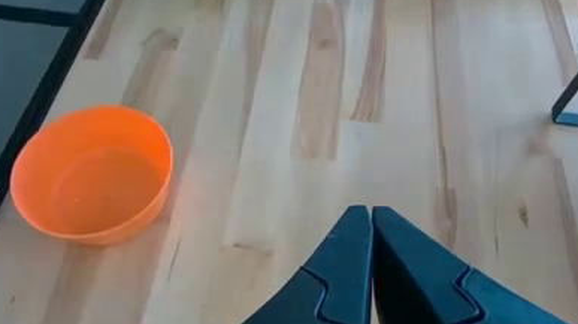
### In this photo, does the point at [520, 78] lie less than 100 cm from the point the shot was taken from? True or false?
true

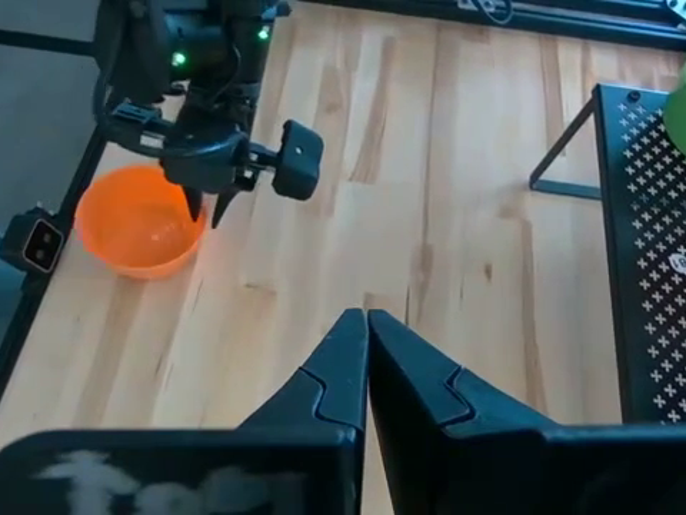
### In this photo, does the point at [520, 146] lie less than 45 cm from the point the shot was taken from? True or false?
false

